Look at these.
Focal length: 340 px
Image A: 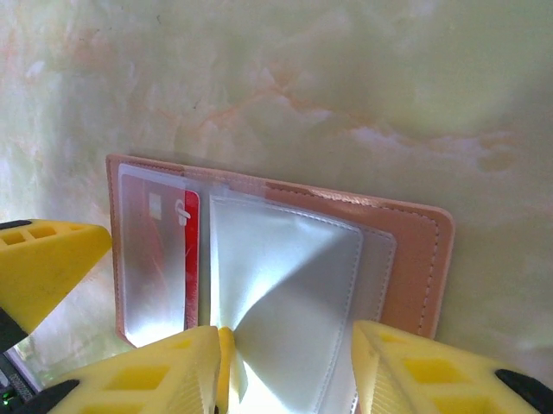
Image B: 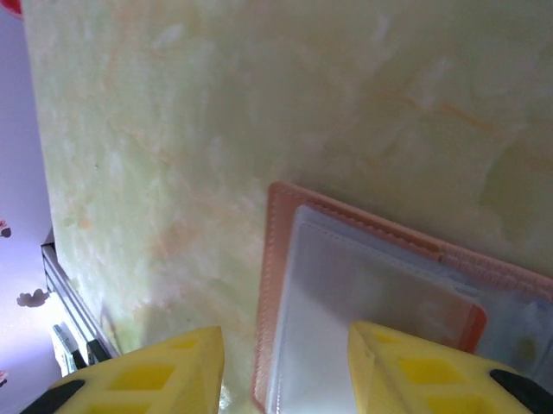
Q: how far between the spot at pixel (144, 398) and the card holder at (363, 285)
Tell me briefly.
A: Straight line: 6.2 centimeters.
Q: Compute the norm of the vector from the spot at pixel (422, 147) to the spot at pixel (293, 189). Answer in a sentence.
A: That's roughly 4.5 centimeters.
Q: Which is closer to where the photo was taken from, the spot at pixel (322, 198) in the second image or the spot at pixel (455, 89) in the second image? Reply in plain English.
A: The spot at pixel (455, 89) in the second image, I think.
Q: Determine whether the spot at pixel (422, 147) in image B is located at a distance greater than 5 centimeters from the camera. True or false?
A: true
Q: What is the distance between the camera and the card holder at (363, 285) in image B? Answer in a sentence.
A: It's about 9.6 centimeters away.
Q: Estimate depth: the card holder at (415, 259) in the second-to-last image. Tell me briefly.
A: About 9.4 centimeters from the camera.
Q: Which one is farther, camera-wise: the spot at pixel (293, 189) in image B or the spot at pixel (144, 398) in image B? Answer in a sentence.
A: It's the spot at pixel (293, 189) in image B.
